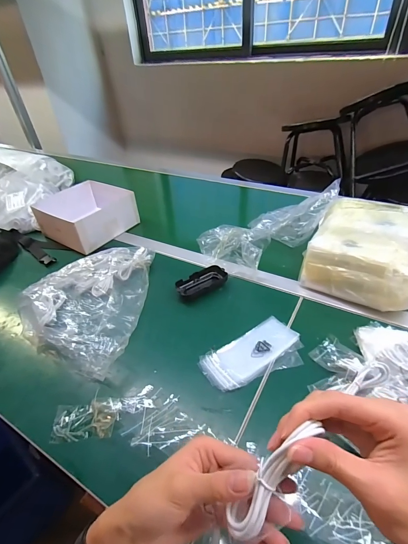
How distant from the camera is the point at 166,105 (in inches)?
83.56

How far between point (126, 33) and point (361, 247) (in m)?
2.049

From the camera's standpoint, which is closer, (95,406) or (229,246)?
(95,406)

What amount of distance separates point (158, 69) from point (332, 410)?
2320 millimetres

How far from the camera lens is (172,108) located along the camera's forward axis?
2.140m

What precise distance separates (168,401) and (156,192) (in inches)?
89.85

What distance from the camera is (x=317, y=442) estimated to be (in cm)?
19.0

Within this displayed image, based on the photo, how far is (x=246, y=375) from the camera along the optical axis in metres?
0.454

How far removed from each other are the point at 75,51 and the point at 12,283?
1.663m

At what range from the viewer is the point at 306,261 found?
1.859 ft

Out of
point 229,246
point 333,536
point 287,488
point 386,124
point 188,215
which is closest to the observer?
point 287,488

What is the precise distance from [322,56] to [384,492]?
1.876 metres

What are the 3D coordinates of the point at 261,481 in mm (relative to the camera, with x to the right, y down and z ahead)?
(40, 145, 196)

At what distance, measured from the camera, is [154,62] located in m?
1.971

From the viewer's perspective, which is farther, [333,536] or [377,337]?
[377,337]

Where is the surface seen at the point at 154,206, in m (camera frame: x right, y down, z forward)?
(-0.443, -0.579, 2.587)

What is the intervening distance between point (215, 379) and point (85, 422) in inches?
7.86

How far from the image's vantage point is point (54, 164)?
3.636 ft

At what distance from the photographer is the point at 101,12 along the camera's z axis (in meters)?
1.736

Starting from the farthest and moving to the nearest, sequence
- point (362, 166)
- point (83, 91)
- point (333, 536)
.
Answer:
1. point (83, 91)
2. point (362, 166)
3. point (333, 536)

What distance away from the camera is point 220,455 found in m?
0.238

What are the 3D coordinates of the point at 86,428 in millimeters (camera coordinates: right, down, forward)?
(-169, 225, 408)

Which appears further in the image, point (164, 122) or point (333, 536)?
point (164, 122)
